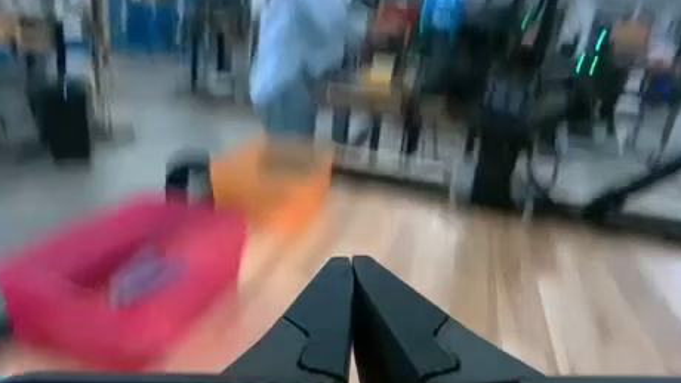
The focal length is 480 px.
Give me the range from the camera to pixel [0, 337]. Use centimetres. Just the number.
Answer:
34.2
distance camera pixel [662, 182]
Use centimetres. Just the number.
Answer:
67.2
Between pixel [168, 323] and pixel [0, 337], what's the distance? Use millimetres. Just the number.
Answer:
130
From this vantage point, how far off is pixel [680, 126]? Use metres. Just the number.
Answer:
4.515
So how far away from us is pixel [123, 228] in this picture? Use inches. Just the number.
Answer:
17.9
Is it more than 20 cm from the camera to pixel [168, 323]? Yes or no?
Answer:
Yes.
